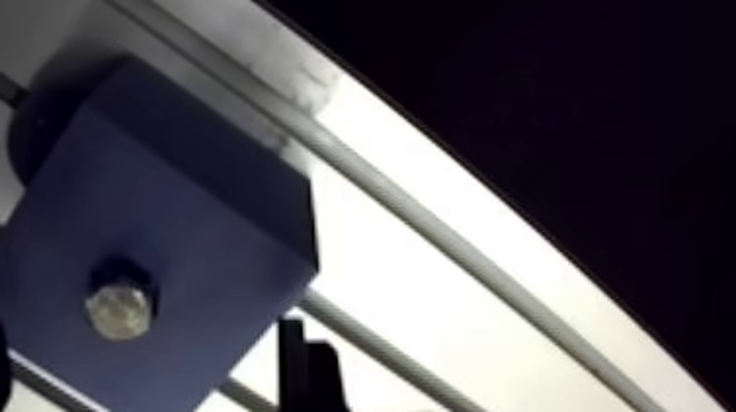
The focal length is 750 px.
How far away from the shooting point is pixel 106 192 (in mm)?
179

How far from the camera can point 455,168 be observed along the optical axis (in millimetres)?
261

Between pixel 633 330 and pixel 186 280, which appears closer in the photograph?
pixel 186 280

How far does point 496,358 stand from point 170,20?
0.581 feet

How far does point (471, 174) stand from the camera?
0.870ft

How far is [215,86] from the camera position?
0.797 ft

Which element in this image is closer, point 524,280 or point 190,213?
point 190,213

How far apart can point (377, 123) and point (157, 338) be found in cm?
10.4

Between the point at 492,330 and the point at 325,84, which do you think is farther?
the point at 492,330

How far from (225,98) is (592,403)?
0.20m

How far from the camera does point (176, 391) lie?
7.95 inches

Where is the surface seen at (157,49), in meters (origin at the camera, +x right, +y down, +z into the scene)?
(-0.068, -0.052, 0.236)

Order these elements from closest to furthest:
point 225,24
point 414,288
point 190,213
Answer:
point 190,213 → point 225,24 → point 414,288

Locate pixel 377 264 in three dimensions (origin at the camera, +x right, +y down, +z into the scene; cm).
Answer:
(0.3, 2.1, 27.1)

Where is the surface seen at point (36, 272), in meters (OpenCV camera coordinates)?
(-0.088, 0.017, 0.185)

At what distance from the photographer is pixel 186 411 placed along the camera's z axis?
0.672ft

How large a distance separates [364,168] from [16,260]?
125 millimetres

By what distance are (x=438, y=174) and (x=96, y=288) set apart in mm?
127

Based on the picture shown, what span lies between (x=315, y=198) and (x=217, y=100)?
0.157 feet

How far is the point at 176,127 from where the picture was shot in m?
0.20

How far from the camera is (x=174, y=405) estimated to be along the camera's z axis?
203 mm

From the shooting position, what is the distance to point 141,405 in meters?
0.20

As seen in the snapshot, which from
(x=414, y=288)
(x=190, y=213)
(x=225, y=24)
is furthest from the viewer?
(x=414, y=288)
